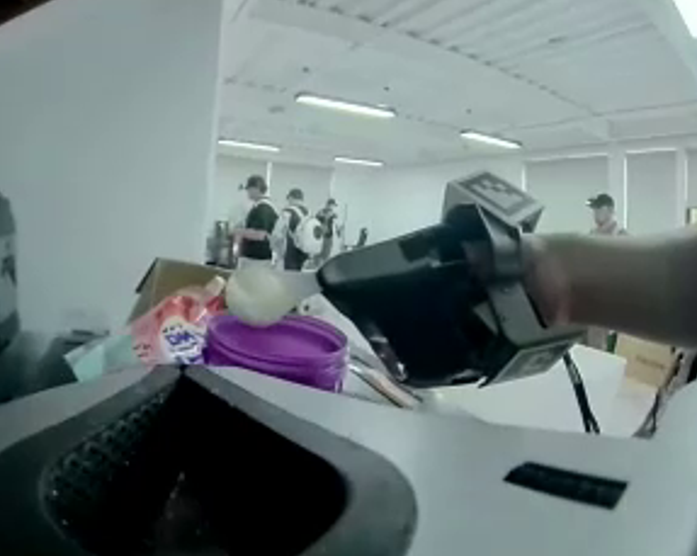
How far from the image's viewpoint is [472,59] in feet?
10.681

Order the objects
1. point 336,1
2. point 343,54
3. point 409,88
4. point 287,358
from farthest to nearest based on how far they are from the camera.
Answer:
point 409,88 > point 343,54 > point 336,1 > point 287,358

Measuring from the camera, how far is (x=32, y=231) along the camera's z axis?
3.568 ft

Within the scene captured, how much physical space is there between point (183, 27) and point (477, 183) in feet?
5.203

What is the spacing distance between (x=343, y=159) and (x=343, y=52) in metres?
2.110

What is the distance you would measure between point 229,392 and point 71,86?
5.219 ft

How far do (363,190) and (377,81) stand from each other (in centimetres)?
204.2

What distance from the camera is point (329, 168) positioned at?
5091 millimetres

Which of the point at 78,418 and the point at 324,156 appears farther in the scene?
the point at 324,156

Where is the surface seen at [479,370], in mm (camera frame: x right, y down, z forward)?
(93, 65, 282)

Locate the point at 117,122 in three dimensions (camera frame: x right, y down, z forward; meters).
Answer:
(-0.904, -0.625, 1.194)

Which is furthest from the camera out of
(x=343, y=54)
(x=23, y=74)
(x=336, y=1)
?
(x=343, y=54)

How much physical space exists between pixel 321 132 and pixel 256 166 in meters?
0.950

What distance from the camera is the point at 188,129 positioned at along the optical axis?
1.402 m

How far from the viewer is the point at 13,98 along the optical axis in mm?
890

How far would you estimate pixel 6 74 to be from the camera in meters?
0.840

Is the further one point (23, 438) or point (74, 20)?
point (74, 20)

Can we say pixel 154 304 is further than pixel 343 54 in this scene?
No

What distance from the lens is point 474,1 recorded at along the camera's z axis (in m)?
2.235

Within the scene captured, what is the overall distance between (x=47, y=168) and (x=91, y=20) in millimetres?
689

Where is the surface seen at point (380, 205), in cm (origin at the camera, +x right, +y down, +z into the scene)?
(48.9, -104.9, 566.9)

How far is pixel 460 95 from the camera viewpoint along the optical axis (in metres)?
3.946

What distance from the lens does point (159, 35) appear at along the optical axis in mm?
1202
